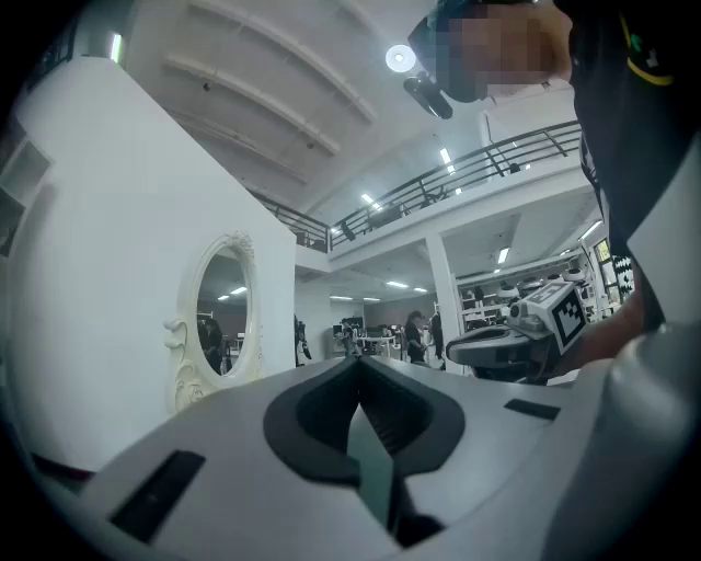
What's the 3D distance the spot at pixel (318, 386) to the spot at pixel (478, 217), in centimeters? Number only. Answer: 278.0
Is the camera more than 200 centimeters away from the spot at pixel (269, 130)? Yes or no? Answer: yes
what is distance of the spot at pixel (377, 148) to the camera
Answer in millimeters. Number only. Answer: 3918
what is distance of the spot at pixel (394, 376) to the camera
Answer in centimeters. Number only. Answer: 7.4
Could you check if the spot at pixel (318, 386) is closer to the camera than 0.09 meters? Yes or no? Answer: yes
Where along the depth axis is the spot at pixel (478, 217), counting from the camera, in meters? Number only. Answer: 1.971
